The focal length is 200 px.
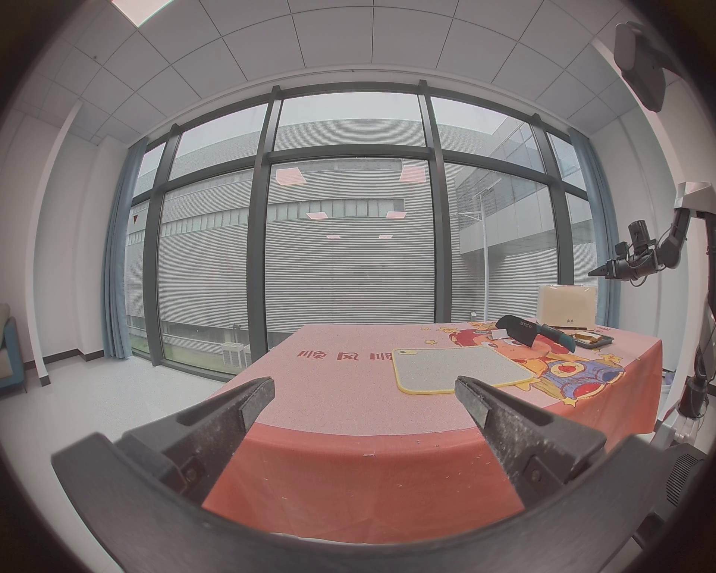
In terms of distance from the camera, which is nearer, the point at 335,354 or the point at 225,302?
the point at 335,354

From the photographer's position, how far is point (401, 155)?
1.442m

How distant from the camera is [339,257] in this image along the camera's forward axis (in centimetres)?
154.3

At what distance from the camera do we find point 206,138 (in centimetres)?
148.6

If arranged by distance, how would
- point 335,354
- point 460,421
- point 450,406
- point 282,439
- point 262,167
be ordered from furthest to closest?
1. point 262,167
2. point 335,354
3. point 450,406
4. point 460,421
5. point 282,439

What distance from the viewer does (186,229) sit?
1558 mm

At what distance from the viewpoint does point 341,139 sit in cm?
149.5

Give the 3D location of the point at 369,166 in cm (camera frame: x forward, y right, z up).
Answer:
(150.0, 10.5, 100.4)

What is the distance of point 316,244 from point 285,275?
14.18 inches

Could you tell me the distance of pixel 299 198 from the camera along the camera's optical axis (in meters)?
1.534

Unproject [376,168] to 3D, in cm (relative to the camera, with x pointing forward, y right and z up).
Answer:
(149.9, 16.1, 98.6)

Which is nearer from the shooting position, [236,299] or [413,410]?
[413,410]

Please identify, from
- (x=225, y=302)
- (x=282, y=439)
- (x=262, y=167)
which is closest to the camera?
(x=282, y=439)

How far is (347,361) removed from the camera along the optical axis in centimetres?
41.5

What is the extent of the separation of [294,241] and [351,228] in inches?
18.84

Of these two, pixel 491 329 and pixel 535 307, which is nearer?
pixel 491 329

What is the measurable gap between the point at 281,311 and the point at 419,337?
128.3 centimetres

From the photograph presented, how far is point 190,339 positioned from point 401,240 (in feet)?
7.404

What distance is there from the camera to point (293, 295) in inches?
61.43

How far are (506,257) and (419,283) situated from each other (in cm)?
85.3

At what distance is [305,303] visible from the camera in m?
1.559

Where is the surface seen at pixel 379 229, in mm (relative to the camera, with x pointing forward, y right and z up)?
(1525, 179, 443)

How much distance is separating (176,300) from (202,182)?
125.0cm
